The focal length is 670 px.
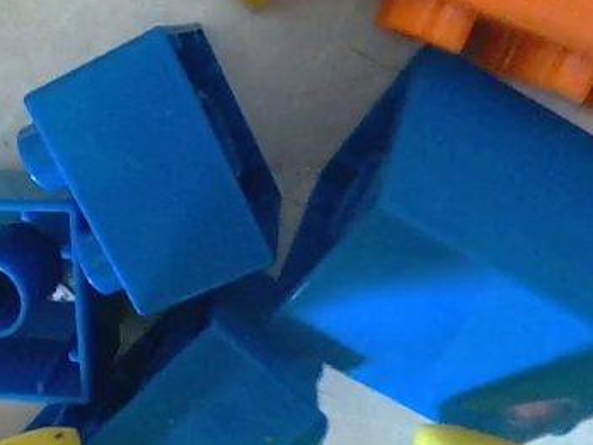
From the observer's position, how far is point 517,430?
89 millimetres

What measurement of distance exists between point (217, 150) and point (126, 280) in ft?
0.07

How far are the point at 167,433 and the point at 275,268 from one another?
0.04 meters

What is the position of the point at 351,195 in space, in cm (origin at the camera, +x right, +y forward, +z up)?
(0.7, 8.9, 0.4)

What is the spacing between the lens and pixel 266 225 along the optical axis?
8.8 centimetres

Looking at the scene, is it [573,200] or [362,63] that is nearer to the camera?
[573,200]

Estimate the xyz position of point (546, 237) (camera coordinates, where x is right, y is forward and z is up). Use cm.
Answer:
(2.8, 7.9, -0.2)

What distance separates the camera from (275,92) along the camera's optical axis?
10.7 cm

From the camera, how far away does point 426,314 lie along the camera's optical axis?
8.0 centimetres

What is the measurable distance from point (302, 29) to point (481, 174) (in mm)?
39

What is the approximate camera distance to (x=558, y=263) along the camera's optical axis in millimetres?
78

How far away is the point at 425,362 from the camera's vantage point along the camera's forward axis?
0.09 meters

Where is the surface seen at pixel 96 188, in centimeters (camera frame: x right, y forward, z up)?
(-2.4, 7.9, 0.4)

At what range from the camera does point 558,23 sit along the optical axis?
2.91 inches

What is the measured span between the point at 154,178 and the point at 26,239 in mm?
32

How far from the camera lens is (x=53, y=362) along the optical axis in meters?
0.10

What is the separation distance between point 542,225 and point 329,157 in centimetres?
3.9

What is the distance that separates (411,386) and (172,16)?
0.07 m

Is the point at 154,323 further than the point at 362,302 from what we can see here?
Yes

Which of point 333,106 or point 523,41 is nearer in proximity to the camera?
point 523,41

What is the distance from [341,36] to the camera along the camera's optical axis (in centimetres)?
10.4
